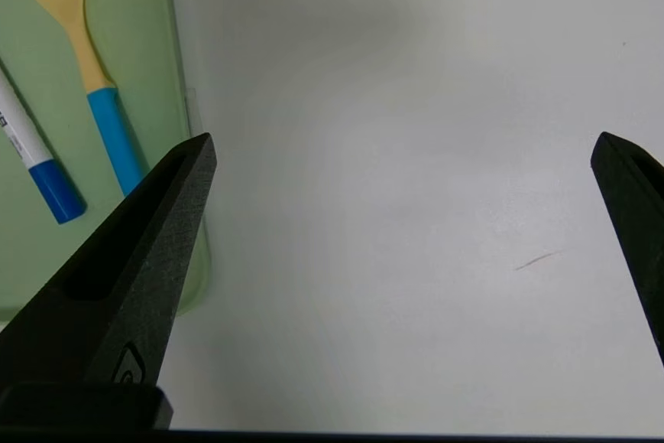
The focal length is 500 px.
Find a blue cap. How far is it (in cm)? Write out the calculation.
Location: (54, 185)
Edge pixels: (41, 163), (73, 218)
Span in the image = sqrt((73 - 41)^2 + (218 - 163)^2) = 64 px
Actual span: about 3.8 cm
Distance from the camera = focal length * actual span / span in the image = 500 * 3.8 / 64 = 29.7 cm
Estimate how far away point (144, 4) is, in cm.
28.8
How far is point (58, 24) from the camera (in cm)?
29.5
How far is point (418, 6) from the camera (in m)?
0.279
